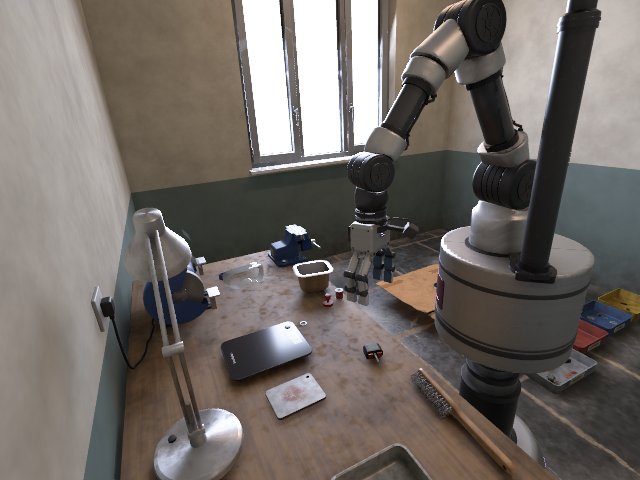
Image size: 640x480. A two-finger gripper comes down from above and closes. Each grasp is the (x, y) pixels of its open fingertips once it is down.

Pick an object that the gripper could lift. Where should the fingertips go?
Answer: [[437, 421], [450, 394]]

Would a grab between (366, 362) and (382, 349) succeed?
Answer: Yes

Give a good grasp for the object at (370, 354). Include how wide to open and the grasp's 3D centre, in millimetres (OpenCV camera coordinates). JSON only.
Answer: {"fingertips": [[361, 347], [385, 359]], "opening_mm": 76, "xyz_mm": [142, 301, 905]}

